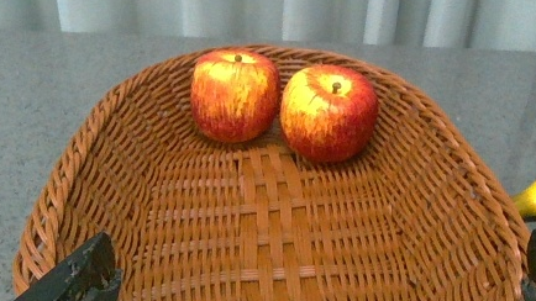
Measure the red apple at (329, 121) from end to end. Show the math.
Actual span ≈ 7.2 cm
Edges: (329, 65), (329, 162)
Apparent span = 162 − 65 = 97 px
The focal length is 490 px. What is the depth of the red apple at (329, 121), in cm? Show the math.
Distance = focal length × actual span / apparent span = 490 × 7.2 / 97 = 36.4 cm
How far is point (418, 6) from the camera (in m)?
0.662
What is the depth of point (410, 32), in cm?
67.9
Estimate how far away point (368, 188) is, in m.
0.353
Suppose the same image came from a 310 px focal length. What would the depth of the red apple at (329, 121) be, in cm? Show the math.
Distance = focal length × actual span / apparent span = 310 × 7.2 / 97 = 23.0 cm
